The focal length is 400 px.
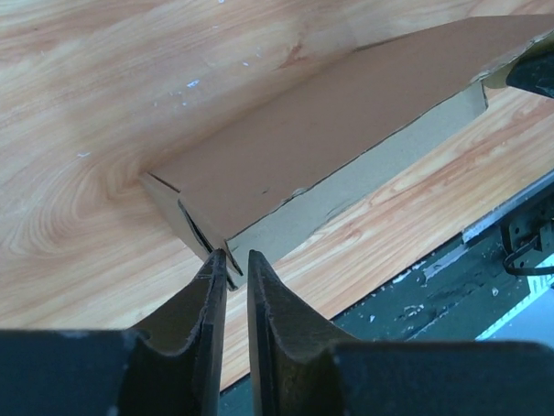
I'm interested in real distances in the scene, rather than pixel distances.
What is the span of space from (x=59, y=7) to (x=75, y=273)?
15.0 centimetres

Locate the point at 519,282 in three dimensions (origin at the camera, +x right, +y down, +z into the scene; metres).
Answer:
(0.252, 0.078, 0.435)

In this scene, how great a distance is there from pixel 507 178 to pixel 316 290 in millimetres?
230

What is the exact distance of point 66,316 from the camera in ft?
0.761

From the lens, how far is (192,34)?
0.237 metres

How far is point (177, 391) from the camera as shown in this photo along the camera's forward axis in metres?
0.048

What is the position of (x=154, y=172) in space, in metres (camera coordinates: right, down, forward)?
(-0.075, -0.021, 0.235)

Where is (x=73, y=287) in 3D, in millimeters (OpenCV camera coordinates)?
(-125, 49, 231)

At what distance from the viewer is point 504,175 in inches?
15.74

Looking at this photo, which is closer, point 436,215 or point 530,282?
point 436,215

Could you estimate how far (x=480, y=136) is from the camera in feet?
1.225

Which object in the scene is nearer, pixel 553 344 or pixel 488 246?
pixel 488 246

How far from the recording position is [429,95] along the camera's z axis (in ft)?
0.609

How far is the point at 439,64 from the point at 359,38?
105 mm

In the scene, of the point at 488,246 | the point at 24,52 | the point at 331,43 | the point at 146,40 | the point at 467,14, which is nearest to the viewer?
the point at 24,52

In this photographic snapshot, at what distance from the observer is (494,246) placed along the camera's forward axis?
16.17 inches

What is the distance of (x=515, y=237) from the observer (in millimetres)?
411

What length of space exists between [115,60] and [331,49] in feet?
0.485

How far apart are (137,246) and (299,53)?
0.554ft

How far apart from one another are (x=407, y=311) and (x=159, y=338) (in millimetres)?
338

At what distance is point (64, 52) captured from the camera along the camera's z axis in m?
0.206

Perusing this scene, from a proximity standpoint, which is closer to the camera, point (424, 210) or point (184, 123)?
point (184, 123)

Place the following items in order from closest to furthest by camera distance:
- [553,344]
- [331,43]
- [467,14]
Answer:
1. [331,43]
2. [467,14]
3. [553,344]
